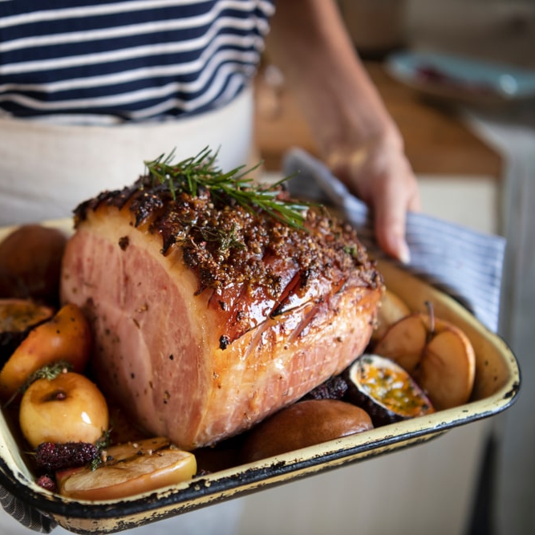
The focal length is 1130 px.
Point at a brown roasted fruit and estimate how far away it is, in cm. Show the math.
Location: (303, 427)
Opposite edges: (242, 446), (364, 411)
Size in the image = √((364 − 242)² + (446 − 411)²) = 127 px
Physical size ≈ 7.0 cm
Depth = focal length × physical size / size in the image = 1130 × 7.0 / 127 = 62.3 cm
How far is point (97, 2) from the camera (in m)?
0.76
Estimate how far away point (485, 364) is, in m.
0.68
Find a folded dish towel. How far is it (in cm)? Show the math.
Location: (424, 238)
Opposite edges: (283, 161), (500, 291)
Size in the image = √((500 − 283)² + (291 − 161)²) = 253 px
Physical size ≈ 17.3 cm
Depth = focal length × physical size / size in the image = 1130 × 17.3 / 253 = 77.3 cm
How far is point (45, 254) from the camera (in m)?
0.73
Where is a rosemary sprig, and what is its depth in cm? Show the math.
Location: (224, 185)
Opposite edges: (146, 161), (305, 211)
Size in the image = √((305 − 146)² + (211 − 161)²) = 167 px
Physical size ≈ 9.9 cm
Depth = focal length × physical size / size in the image = 1130 × 9.9 / 167 = 67.0 cm
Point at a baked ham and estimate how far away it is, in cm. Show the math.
Location: (215, 304)
Opposite edges: (63, 280), (371, 330)
Size in the image = √((371 − 63)² + (330 − 280)²) = 312 px
Physical size ≈ 17.6 cm
Depth = focal length × physical size / size in the image = 1130 × 17.6 / 312 = 63.7 cm
